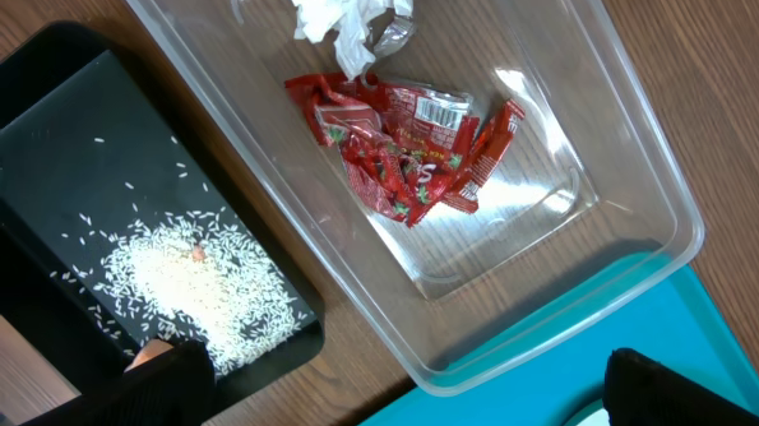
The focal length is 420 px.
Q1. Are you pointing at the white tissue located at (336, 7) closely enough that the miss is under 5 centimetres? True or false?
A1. False.

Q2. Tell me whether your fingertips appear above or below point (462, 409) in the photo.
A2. Above.

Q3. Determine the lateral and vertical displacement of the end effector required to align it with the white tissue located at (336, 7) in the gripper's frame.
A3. Left by 4.2 centimetres / up by 7.6 centimetres.

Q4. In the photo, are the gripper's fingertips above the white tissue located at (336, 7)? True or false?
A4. False.

